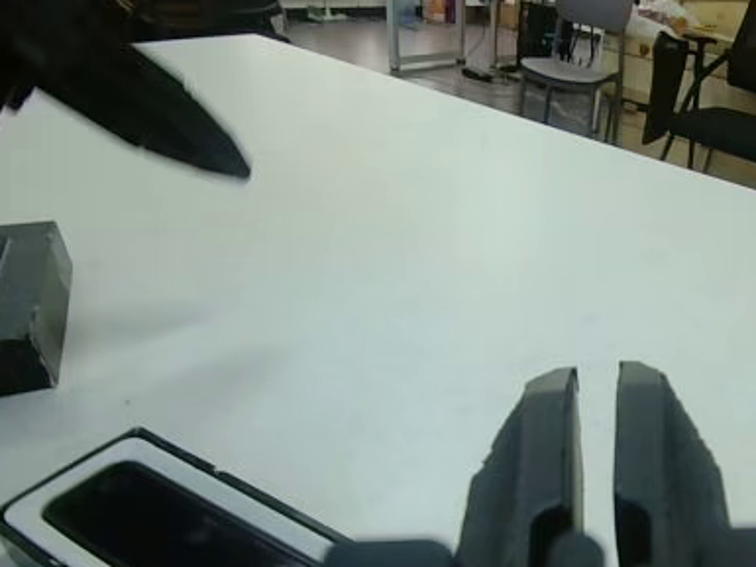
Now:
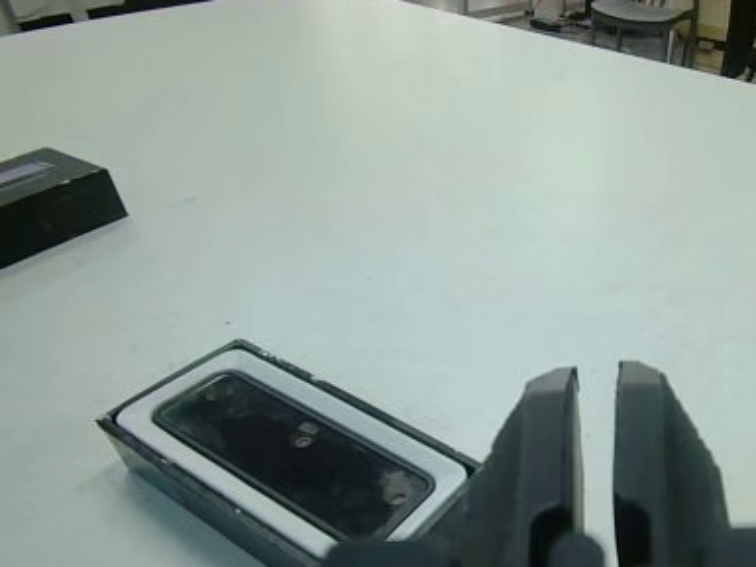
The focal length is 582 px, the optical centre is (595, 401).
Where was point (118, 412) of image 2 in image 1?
[7, 509]
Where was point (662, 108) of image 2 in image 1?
[580, 182]
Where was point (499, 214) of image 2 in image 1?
[417, 287]
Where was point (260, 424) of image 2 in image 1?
[155, 520]
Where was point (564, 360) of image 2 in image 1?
[473, 439]
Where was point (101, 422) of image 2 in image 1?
out of view
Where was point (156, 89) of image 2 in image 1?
[62, 139]
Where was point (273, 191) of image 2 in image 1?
[183, 256]
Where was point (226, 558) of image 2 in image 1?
out of view
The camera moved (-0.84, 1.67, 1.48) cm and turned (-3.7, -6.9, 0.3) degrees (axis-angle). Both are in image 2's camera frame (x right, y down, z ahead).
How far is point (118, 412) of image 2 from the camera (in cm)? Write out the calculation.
In image 1: (7, 509)
Lens distortion: too large to triangulate
Depth ≈ 16.6 cm
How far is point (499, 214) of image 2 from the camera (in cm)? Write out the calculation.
In image 1: (417, 287)
Lens distortion: small
Without the rotation = (417, 287) rotated by (3.7, 6.9, -0.3) degrees = (489, 252)
Parallax in y = 252 − 214 = 38 px
Pixels from centre = 252 − 401 = -149 px
Depth = (focal length × move down − pixels from centre × move ahead) / parallax = (582 × 1.67 − (-149) × 1.48) / 38 = (971.94 − (-220.52)) / 38 = 1192.46 / 38 = 31.4 cm
